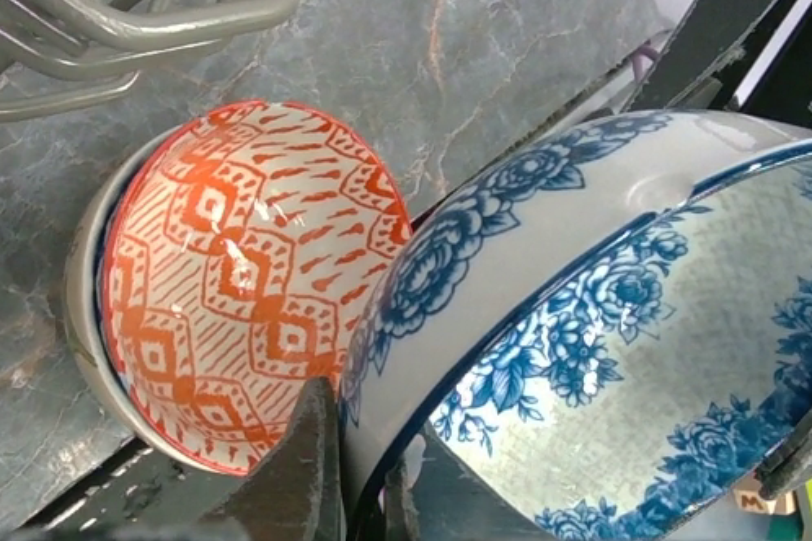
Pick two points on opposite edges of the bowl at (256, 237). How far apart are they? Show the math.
Actual size ≈ 11.0 cm
Opposite edges: (156, 429), (319, 111)
Apparent size = √((319 - 156)² + (429 - 111)²) = 357 px
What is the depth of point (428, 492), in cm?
8.8
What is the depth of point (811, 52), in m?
0.174
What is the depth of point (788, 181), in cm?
13.5
